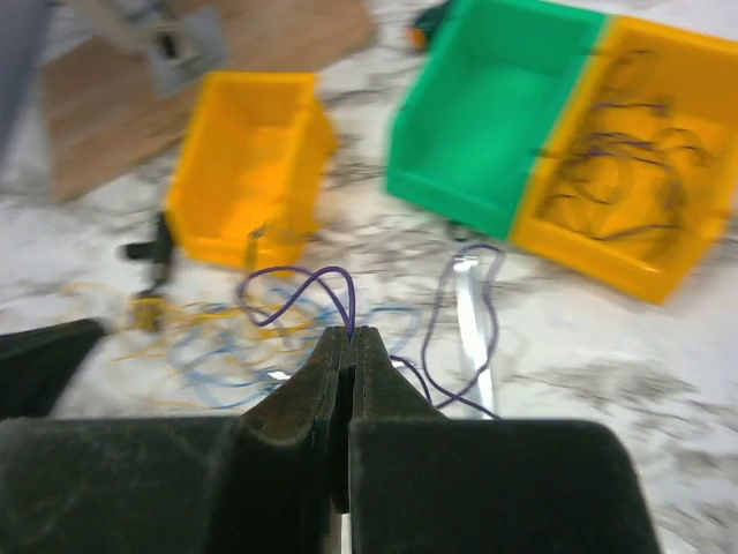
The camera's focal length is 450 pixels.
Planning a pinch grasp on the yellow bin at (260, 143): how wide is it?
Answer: The yellow bin at (260, 143): about 130 millimetres.
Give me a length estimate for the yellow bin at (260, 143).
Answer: It's about 185 millimetres long.
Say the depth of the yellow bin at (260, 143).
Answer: Approximately 496 millimetres.
